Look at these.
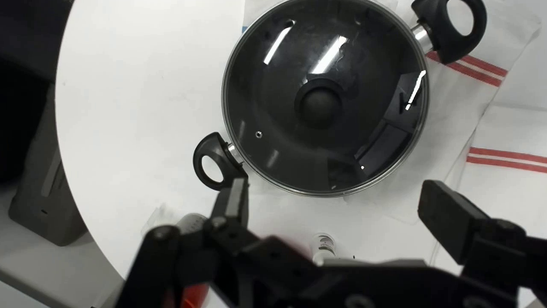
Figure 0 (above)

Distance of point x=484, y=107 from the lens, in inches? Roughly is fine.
18 inches
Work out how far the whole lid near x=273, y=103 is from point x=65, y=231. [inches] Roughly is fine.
45 inches
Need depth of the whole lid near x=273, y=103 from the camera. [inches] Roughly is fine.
19 inches
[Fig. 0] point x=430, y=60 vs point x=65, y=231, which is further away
Point x=65, y=231
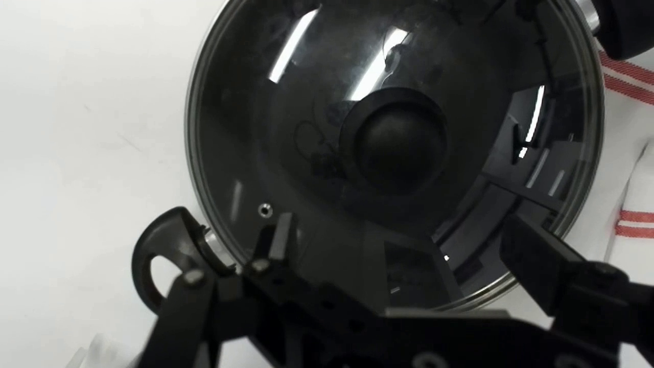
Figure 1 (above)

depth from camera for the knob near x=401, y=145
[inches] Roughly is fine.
7 inches
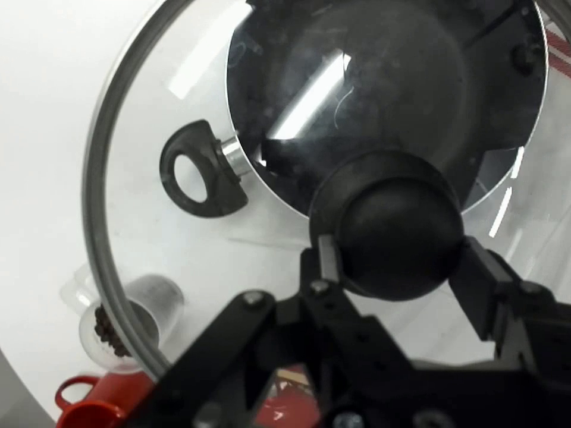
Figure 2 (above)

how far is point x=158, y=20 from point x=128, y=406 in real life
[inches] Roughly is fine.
17 inches
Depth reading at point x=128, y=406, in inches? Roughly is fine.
19 inches
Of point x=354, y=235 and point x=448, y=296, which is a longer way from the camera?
Point x=448, y=296
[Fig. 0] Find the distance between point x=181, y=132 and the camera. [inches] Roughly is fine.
22 inches
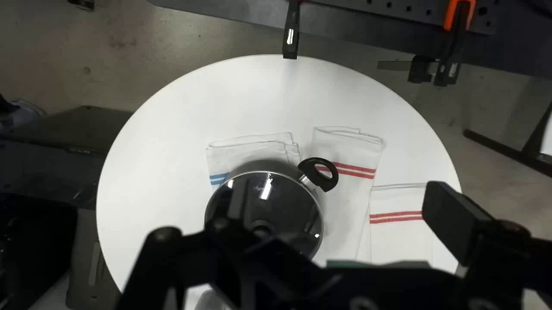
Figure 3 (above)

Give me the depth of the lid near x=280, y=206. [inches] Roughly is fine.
27 inches
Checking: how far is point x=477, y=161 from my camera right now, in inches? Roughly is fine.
64 inches
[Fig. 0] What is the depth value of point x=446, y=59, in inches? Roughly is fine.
14 inches
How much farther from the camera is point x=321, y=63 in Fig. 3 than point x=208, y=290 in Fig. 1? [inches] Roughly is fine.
22 inches
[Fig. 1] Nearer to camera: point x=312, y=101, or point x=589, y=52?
Point x=589, y=52
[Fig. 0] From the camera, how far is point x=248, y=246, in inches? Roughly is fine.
4 inches
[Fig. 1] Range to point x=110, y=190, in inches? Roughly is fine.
14 inches
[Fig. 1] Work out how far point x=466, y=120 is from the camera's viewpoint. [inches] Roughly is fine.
12 inches
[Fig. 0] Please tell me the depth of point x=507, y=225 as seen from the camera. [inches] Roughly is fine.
5 inches
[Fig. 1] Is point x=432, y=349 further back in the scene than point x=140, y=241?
No
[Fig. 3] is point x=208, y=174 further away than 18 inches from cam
Yes
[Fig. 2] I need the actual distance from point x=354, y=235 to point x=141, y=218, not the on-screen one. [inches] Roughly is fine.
16 inches
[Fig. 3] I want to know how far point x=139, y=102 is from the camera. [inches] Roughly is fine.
63 inches
